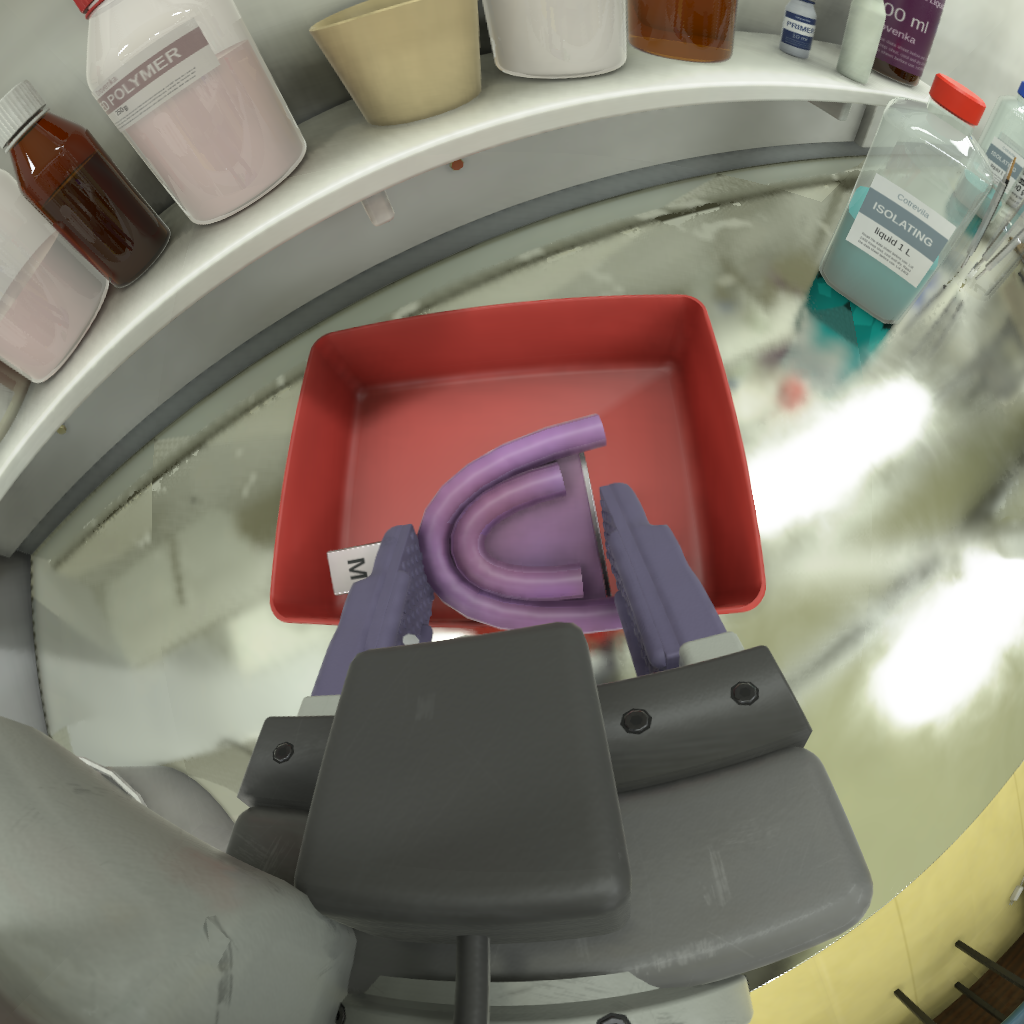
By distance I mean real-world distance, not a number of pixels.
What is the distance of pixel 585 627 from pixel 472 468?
66 mm

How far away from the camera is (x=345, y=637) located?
0.107m

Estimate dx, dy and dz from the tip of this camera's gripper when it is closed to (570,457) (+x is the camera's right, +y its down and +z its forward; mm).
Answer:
(20, -28, 1)

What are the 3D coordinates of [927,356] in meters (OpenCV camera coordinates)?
(0.341, -0.128, 0.251)

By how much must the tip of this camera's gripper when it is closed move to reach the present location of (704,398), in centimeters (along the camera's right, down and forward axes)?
(10.5, -7.1, 7.2)

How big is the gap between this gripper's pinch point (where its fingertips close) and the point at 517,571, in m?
0.012

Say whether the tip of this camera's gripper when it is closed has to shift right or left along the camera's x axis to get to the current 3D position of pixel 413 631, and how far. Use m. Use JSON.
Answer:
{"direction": "left", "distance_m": 0.029}

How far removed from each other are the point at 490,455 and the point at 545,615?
57 millimetres

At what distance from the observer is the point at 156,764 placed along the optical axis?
0.240 metres

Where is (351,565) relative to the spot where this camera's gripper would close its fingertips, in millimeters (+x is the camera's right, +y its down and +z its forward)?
(-63, 12, 13)

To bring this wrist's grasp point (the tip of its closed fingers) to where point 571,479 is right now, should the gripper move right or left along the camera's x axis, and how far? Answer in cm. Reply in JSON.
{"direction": "right", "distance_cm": 2.1}

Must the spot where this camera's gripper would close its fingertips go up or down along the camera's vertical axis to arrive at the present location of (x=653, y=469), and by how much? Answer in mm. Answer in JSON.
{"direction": "up", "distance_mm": 34}

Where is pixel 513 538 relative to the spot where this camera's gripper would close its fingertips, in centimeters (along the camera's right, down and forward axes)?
(0.0, 0.0, 0.2)

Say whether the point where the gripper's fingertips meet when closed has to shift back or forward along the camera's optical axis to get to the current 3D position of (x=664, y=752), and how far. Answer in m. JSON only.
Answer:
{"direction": "back", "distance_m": 0.101}

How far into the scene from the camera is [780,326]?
0.901 feet

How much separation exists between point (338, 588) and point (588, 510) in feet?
0.332

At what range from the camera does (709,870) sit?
0.129 ft

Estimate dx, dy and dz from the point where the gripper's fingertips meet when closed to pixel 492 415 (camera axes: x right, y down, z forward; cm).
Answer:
(-1.2, -6.9, 12.0)

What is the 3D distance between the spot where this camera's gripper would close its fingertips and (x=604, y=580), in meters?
0.038

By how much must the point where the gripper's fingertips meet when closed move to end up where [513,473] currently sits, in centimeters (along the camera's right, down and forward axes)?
(0.0, -2.2, -0.1)
